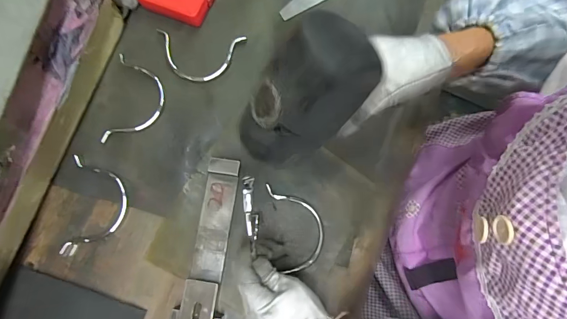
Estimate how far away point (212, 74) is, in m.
0.46
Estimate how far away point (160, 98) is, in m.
0.46
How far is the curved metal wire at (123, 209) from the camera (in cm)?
43.2
